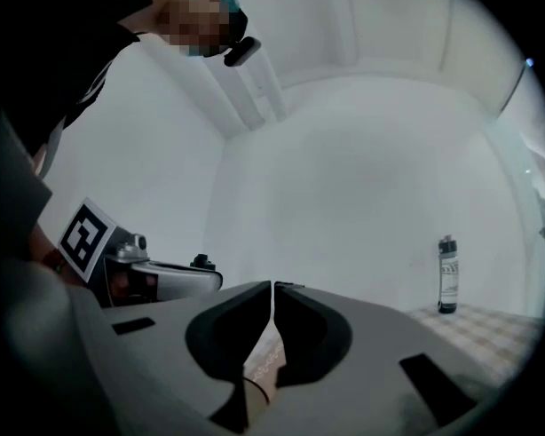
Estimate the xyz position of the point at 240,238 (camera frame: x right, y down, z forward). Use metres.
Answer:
(-0.155, 0.101, 0.642)

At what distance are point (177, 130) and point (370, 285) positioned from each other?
3.788 feet

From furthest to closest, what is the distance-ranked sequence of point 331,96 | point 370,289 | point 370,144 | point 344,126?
point 331,96
point 344,126
point 370,144
point 370,289

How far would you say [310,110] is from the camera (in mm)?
745

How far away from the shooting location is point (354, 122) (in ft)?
1.96

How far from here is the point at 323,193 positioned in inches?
21.90

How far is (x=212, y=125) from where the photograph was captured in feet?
2.67

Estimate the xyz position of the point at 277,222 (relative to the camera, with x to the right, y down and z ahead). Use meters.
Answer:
(0.022, 0.020, 0.597)

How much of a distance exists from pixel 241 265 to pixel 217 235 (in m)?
0.23

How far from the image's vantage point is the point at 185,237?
628 mm

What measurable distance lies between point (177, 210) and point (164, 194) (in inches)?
4.09

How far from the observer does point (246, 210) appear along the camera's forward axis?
678 mm

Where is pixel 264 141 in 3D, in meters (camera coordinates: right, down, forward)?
(-0.049, -0.495, 0.793)

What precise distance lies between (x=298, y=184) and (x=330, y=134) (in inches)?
14.16

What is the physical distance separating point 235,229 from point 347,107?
1.02 meters

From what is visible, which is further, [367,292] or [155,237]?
[155,237]

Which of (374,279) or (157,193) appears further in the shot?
(157,193)

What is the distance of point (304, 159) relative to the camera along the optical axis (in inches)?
25.35

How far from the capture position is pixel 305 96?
2.696 feet

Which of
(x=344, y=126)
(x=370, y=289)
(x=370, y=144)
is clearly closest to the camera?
(x=370, y=289)

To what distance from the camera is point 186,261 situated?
0.61 meters

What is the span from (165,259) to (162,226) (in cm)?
15.3

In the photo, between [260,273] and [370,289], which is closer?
[370,289]
